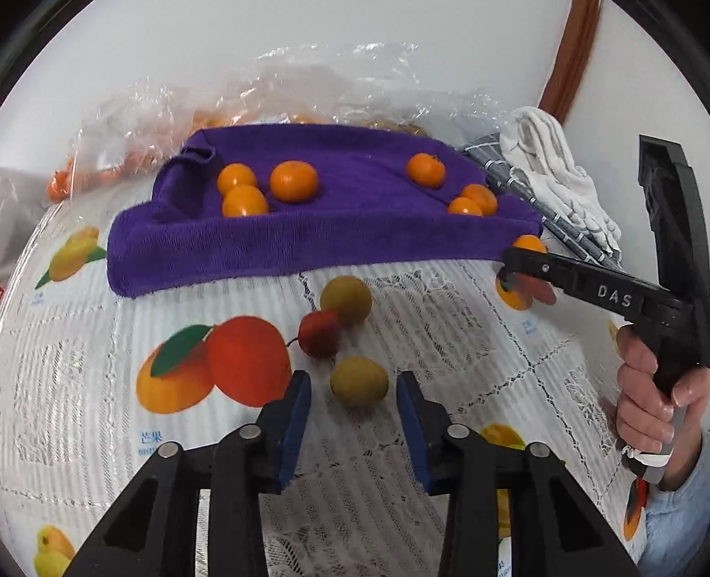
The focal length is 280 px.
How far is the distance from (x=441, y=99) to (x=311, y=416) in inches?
16.47

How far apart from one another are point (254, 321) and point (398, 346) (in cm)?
8.0

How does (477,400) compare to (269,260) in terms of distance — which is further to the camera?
(269,260)

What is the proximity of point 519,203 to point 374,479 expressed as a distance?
11.44 inches

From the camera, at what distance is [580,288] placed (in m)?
0.11

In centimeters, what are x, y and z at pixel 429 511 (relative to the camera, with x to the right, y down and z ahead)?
(3.4, 9.8, 9.1)

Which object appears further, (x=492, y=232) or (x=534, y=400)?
(x=492, y=232)

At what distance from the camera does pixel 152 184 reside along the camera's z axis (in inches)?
8.60

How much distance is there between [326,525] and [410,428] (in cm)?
5.7

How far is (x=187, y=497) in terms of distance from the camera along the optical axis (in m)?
0.05

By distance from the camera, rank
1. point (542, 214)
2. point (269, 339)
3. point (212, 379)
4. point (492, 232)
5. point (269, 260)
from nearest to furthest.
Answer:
point (212, 379), point (269, 339), point (269, 260), point (492, 232), point (542, 214)

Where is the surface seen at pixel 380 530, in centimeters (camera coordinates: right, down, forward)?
(1.1, 10.0, 8.4)

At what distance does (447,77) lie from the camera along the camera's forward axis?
0.39 m

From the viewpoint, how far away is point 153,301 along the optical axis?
137 millimetres

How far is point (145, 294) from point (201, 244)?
0.171 ft

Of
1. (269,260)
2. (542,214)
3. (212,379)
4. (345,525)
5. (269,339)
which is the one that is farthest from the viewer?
(542,214)

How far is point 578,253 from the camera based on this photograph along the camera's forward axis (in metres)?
0.30

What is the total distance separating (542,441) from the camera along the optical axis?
0.12 meters

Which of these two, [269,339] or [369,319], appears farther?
[369,319]

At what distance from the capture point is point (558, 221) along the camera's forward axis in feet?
1.00

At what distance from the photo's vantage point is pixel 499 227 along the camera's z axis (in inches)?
8.32

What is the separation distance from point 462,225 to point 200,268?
0.596 ft

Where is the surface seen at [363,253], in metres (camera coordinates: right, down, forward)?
(0.005, -0.023, 0.182)
